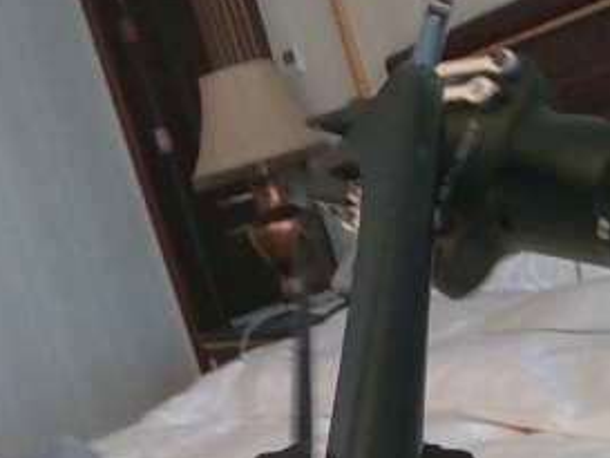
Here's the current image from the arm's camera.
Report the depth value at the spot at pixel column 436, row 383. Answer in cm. 109.1
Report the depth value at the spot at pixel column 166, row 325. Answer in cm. 370.2
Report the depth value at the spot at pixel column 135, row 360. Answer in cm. 359.6
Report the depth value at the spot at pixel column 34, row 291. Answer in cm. 341.2
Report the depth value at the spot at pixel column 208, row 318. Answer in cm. 366.9
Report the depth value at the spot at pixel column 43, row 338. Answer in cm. 339.8
